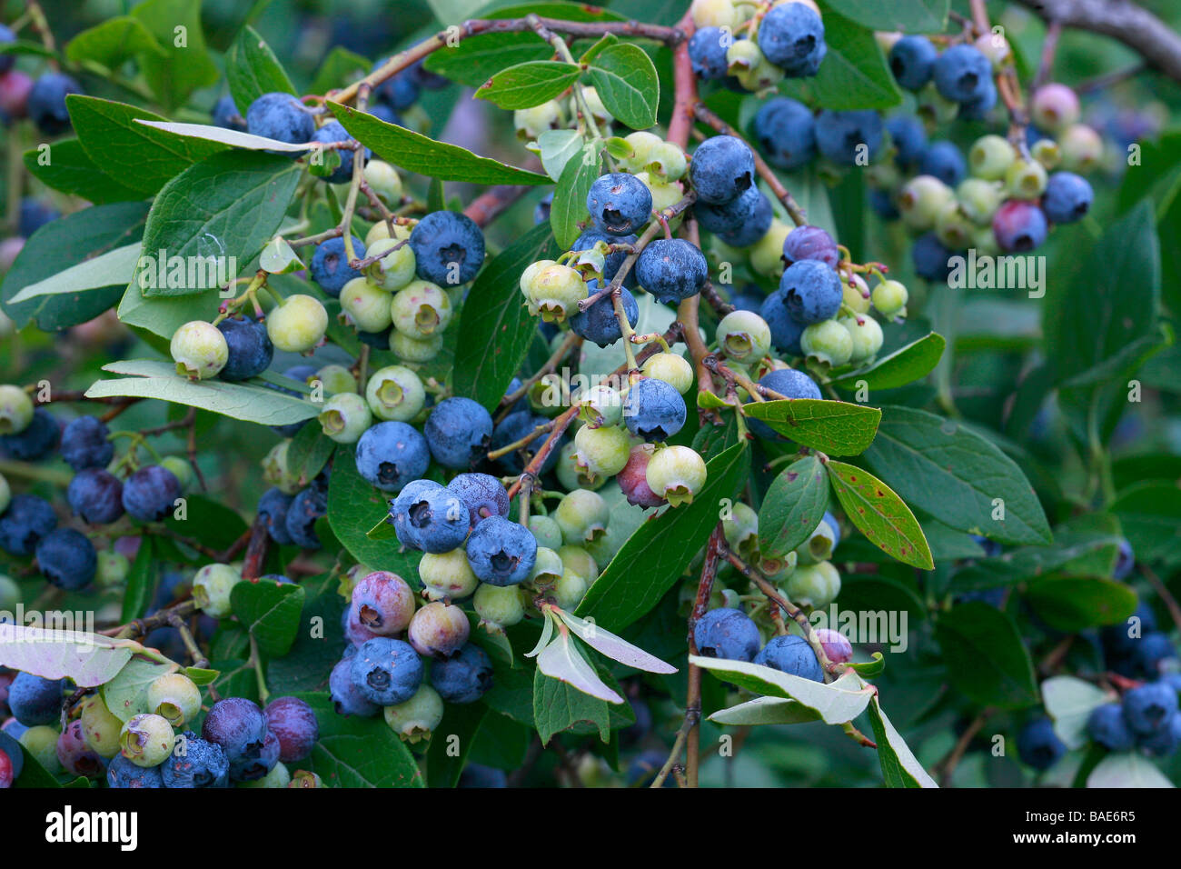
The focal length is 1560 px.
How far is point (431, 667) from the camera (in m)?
0.32
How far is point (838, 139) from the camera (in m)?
0.40
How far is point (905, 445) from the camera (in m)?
0.35
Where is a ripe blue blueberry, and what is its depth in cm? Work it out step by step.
Position in the image: (429, 517)
Edges: (394, 498), (464, 537)
Span in the image = √((464 − 394)² + (537 − 498)²) = 80 px
Actual span ≈ 1.5 cm
Distance = focal length × actual span / span in the image = 1560 × 1.5 / 80 = 29.2 cm
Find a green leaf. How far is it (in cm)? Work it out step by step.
Position in the image: (202, 393)
Edges: (95, 381), (315, 414)
Span in the image = √((315 − 95)² + (414 − 381)²) = 222 px
Actual span ≈ 4.5 cm
Distance = focal length × actual span / span in the image = 1560 × 4.5 / 222 = 31.6 cm
